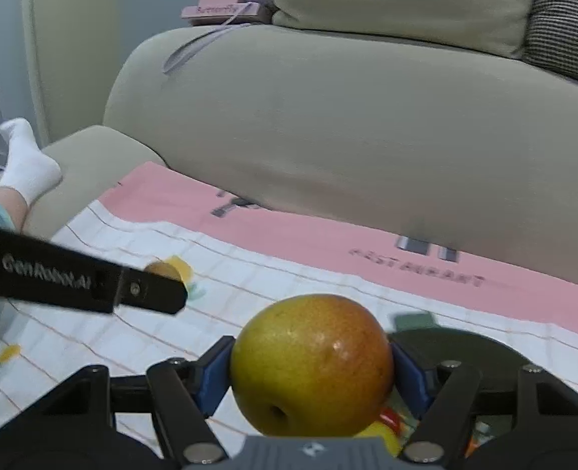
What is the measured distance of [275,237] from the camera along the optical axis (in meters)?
0.497

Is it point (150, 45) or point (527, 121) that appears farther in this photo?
point (150, 45)

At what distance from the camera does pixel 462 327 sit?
0.357 metres

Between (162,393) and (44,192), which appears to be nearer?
(162,393)

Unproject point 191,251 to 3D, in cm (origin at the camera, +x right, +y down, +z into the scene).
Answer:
(-12.4, 2.0, 46.8)

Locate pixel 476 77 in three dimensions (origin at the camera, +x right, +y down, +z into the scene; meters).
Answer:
(0.258, -0.225, 0.446)

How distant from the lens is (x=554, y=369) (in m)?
0.296

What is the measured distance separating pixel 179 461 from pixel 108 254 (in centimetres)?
48.1

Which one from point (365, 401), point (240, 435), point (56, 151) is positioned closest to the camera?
point (365, 401)

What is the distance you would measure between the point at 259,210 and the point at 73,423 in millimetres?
506

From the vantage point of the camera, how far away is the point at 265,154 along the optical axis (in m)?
0.584

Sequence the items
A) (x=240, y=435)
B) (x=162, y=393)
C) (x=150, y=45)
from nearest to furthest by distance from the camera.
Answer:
1. (x=162, y=393)
2. (x=240, y=435)
3. (x=150, y=45)

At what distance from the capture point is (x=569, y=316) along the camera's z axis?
1.153 ft

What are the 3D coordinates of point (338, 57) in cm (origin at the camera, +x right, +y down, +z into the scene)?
(7.1, -26.8, 52.1)

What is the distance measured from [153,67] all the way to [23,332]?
0.541 metres

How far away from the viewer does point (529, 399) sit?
2.58 inches

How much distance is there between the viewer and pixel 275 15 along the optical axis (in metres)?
0.609

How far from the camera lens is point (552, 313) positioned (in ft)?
1.178

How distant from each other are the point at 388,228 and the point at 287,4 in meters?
0.418

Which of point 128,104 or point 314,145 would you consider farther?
point 128,104

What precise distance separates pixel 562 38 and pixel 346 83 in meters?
0.348

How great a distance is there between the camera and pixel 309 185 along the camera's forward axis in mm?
561

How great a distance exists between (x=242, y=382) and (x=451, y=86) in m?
0.493
